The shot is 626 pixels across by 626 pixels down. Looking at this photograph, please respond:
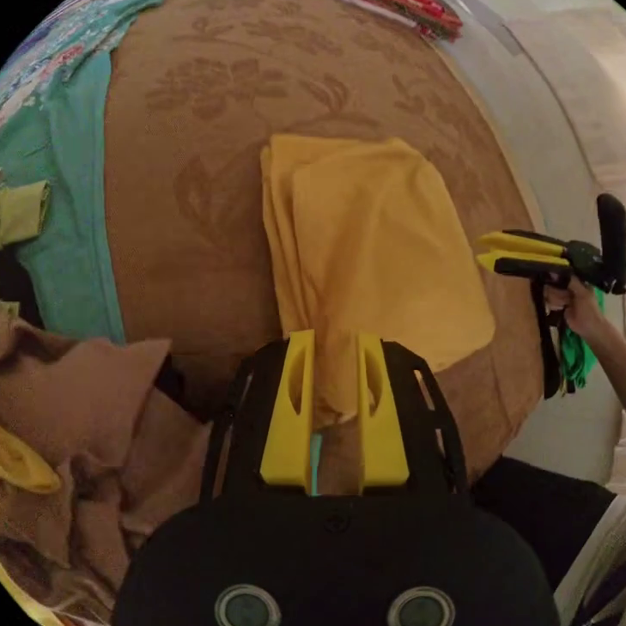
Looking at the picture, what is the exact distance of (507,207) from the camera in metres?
0.455

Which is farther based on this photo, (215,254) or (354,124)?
(354,124)

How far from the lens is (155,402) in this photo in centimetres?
12.1

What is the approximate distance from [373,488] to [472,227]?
474mm

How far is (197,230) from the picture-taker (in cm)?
22.1

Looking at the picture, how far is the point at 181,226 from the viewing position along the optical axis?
0.216m

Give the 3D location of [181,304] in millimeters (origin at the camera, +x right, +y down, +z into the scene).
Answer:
(-121, -10, 207)

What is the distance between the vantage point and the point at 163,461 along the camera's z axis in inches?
4.17

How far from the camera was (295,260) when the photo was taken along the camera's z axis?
22.0 cm

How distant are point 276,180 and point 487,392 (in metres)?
0.456

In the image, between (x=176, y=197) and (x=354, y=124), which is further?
(x=354, y=124)

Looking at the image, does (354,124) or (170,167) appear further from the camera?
(354,124)

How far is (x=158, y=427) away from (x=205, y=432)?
3.0 cm

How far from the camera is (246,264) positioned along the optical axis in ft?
0.769

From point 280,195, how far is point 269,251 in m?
0.057

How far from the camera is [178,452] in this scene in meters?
0.114

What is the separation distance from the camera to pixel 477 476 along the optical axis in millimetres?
297

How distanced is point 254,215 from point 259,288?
81mm

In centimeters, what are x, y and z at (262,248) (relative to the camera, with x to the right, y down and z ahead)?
(-5.2, -6.6, 24.2)

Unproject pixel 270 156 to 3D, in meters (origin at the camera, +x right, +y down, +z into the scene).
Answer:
(-0.051, -0.174, 0.241)

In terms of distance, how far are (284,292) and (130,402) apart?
15.3 centimetres
